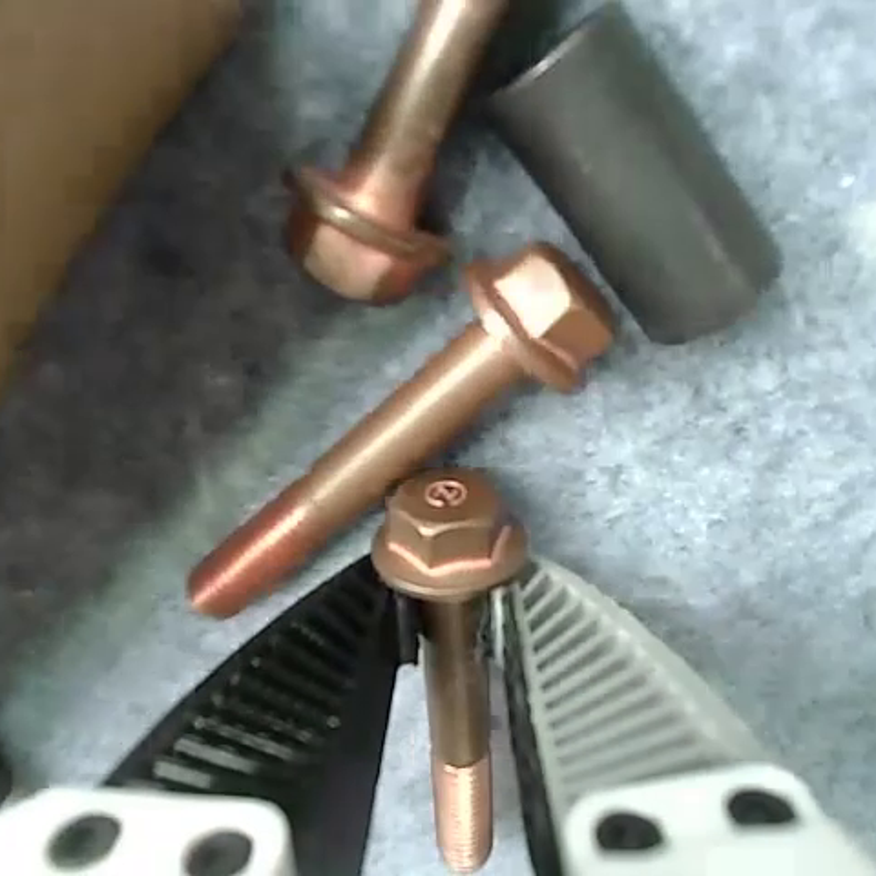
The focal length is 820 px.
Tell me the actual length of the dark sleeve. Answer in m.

0.039

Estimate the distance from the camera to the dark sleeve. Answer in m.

0.097

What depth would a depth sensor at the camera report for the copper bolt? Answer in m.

0.108

